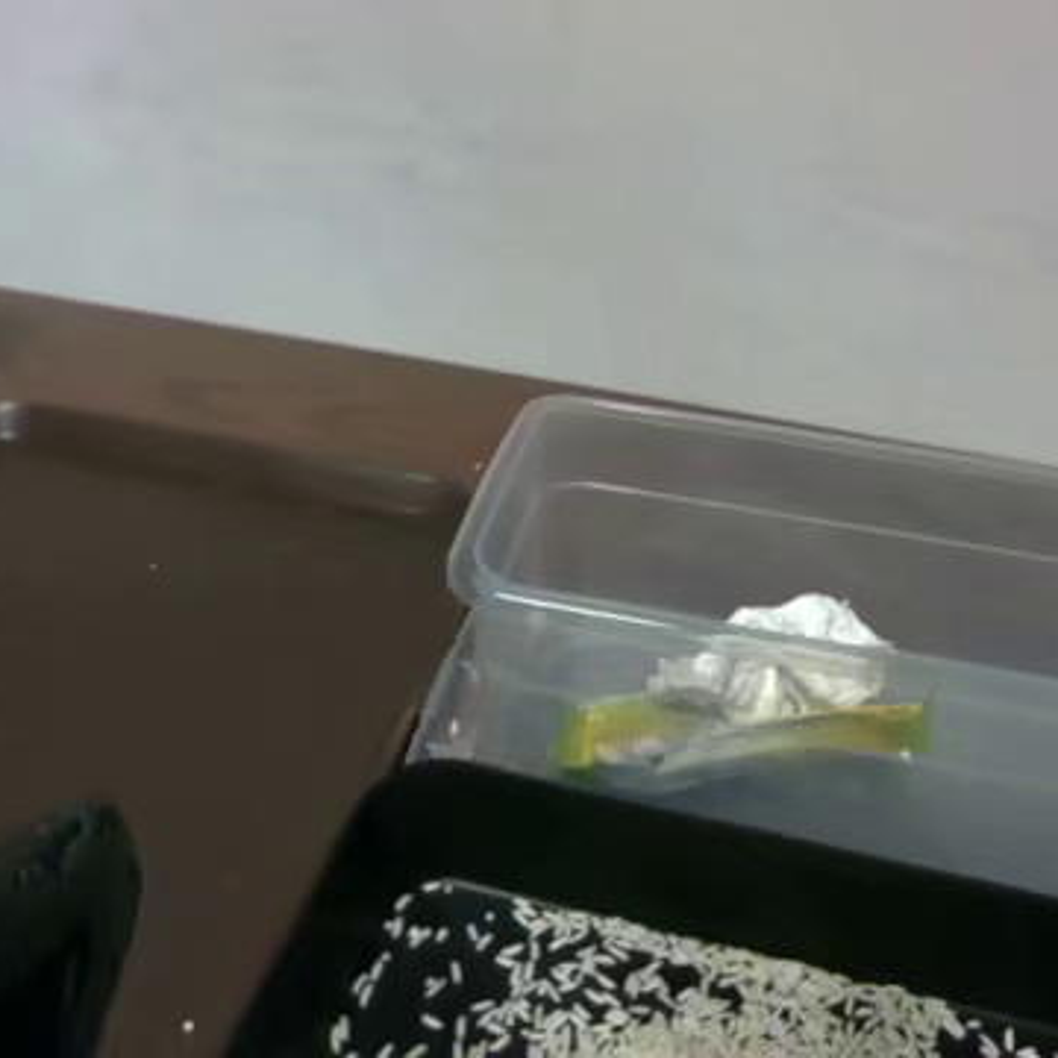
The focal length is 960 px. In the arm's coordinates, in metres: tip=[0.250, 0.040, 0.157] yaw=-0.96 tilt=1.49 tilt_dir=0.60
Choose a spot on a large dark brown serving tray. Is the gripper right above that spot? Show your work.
Large dark brown serving tray: pixel (54, 606)
Spot straight below the gripper: below the image
Gap right in the image ~ -0.198 m
Gap up in the image ~ 0.241 m
Image right, in the arm's axes = (cos(yaw), sin(yaw)) = (cos(-0.96), sin(-0.96)) = (0.574, -0.819)
Image up, in the arm's axes = (-sin(yaw), cos(yaw)) = (0.819, 0.574)
Move = gap right * image right + gap up * image up = -0.198 * (0.574, -0.819) + 0.241 * (0.819, 0.574) = (0.084, 0.300) m
New position = tip + move = (0.250, 0.040) + (0.084, 0.300) = (0.334, 0.340) m
Distance to move = sqrt(0.084**2 + 0.300**2) = 0.312 m
Lined up (within 0.02 m)? 0.312 >= 0.02, so no
